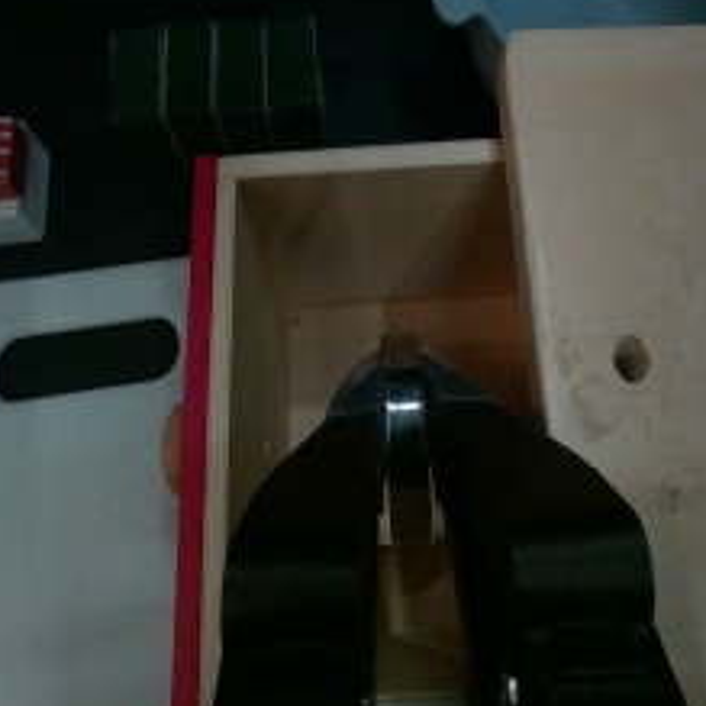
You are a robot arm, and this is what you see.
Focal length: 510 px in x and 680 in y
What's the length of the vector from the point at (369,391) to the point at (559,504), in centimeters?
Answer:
About 5.5 cm
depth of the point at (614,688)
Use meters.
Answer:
About 0.065 m
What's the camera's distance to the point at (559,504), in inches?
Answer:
About 3.1 in
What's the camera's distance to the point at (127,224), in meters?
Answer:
About 0.255 m
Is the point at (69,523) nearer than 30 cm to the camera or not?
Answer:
Yes
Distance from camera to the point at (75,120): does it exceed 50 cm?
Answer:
No
